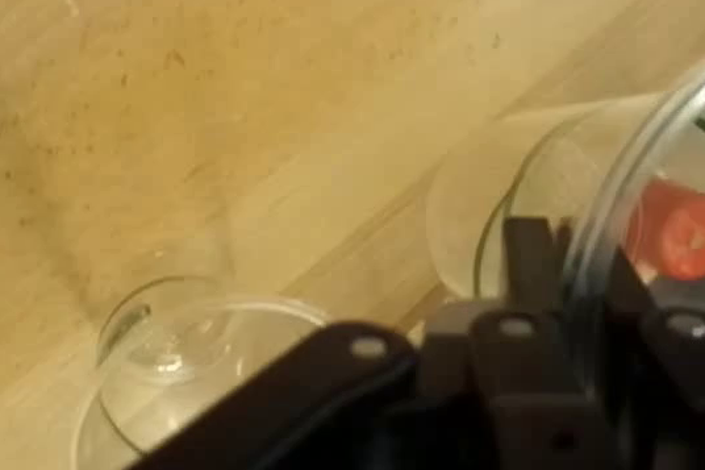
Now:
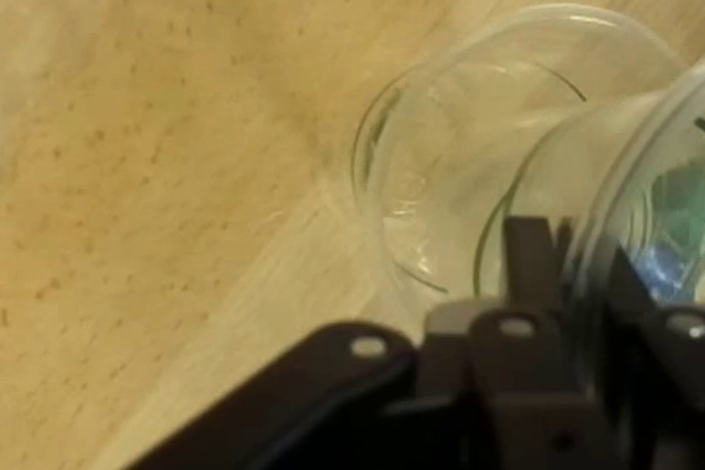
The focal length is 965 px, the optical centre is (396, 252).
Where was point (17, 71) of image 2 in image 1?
out of view
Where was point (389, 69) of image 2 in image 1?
[162, 248]
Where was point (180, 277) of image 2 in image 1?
out of view
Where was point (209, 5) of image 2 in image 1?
[7, 174]
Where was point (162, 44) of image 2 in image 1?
out of view
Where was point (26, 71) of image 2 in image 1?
out of view
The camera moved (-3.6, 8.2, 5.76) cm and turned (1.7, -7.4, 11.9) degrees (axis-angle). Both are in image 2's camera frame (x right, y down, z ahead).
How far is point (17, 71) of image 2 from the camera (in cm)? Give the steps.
Match in image 1: out of view, so can't triangulate
Depth by eye ≈ 28.2 cm
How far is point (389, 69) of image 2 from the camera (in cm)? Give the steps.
Match in image 1: (162, 248)
Lens distortion: small
Without the rotation = (162, 248) rotated by (-1.7, 7.4, -11.9) degrees = (297, 311)
Shift in y = 311 − 69 = 242 px
Pixels from centre = 311 − 252 = 59 px
Depth = (focal length × move down − pixels from centre × move ahead) / shift = (965 × 8.2 − 59 × 5.76) / 242 = (7913 − 339.84) / 242 = 7573.16 / 242 = 31.3 cm
